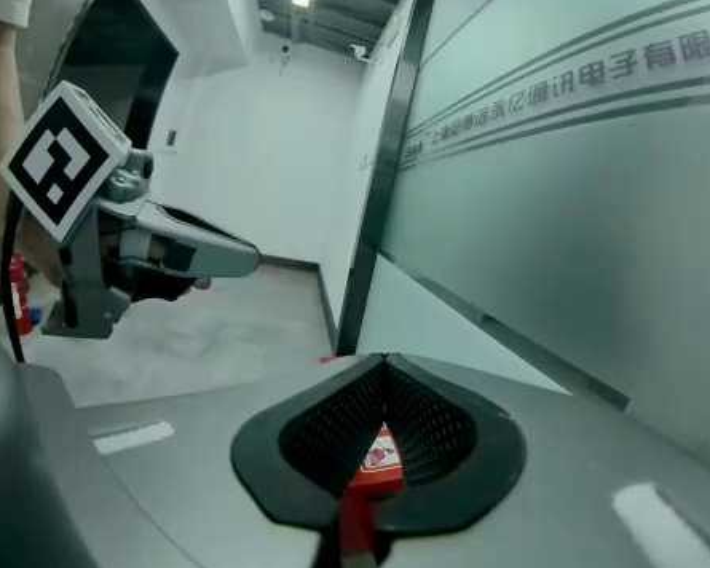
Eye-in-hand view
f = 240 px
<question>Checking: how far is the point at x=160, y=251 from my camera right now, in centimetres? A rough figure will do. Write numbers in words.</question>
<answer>thirteen centimetres</answer>
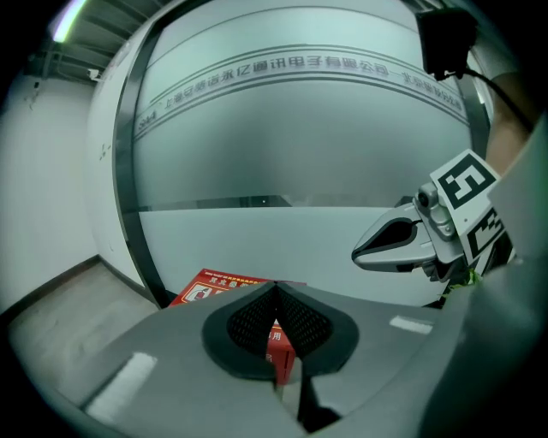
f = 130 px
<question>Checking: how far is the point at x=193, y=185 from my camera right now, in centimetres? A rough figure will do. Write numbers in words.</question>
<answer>forty-eight centimetres</answer>
